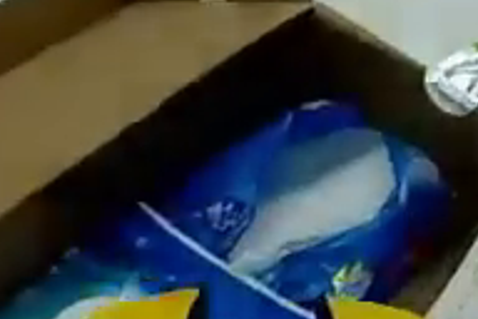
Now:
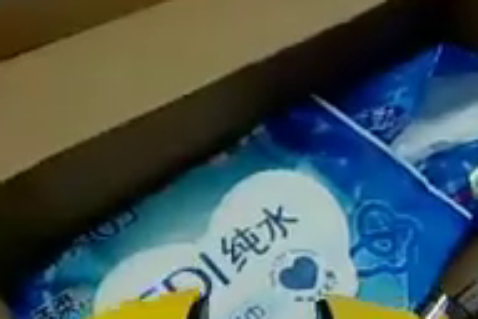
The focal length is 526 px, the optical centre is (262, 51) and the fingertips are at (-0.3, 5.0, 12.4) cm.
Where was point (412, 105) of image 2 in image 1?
[254, 197]
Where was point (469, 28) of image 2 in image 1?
[336, 73]
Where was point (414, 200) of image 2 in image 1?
out of view
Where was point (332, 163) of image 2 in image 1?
[161, 282]
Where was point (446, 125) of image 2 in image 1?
[303, 215]
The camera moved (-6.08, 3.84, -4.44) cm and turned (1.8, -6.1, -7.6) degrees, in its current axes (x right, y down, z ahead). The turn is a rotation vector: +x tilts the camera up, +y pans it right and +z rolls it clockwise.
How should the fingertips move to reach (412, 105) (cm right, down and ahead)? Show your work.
Match in image 1: (254, 197)
Lens distortion: small
With the camera's turn undone = (254, 197) rotated by (-1.8, 6.1, 7.6) degrees = (290, 217)
Disparity in x = 290 − 412 = -122 px
Pixels from centre = 290 − 262 = 28 px
Depth = (focal length × move right − pixels from centre × move ahead) ÷ disparity = (526 × (-6.08) − 28 × (-4.44)) ÷ (-122) = (-3198.08 − (-124.32)) ÷ (-122) = -3073.76 ÷ (-122) = 25.2 cm
Right of the camera ≈ 7.4 cm
Down from the camera ≈ 2.7 cm
Offset = (right, down, depth) − fingertips = (7.4, 2.7, 25.2) − (-0.3, 5.0, 12.4) = (7.7, -2.3, 12.8) cm
Is that point where the fingertips would close? no
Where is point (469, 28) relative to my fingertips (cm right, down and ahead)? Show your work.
Match in image 1: (336, 73)
Lens distortion: too large to triangulate
Depth ≈ 29.2 cm
Right of the camera ≈ 12.1 cm
Down from the camera ≈ -1.4 cm
Offset = (right, down, depth) − fingertips = (12.1, -1.4, 29.2) − (-0.3, 5.0, 12.4) = (12.4, -6.4, 16.8) cm
Is that point where the fingertips would close? no
